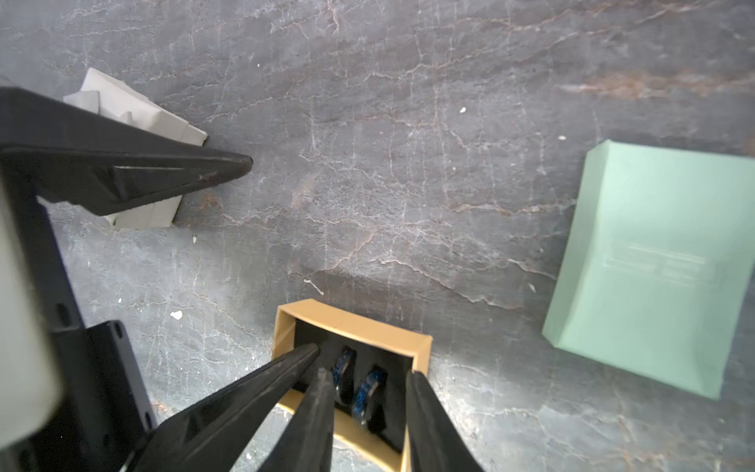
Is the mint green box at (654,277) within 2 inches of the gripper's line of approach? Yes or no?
no
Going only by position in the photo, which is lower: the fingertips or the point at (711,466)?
In the photo, the point at (711,466) appears lower than the fingertips.
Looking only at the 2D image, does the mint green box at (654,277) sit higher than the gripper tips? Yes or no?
Yes.
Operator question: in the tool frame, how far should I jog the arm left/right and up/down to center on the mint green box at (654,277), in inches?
The in-plane displacement from the gripper axis to the mint green box at (654,277) amounts to 4.1 inches to the right and 1.2 inches up.
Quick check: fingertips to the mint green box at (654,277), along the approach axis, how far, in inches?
Only counting the approach direction, the mint green box at (654,277) is forward of the fingertip plane by 0.8 inches.
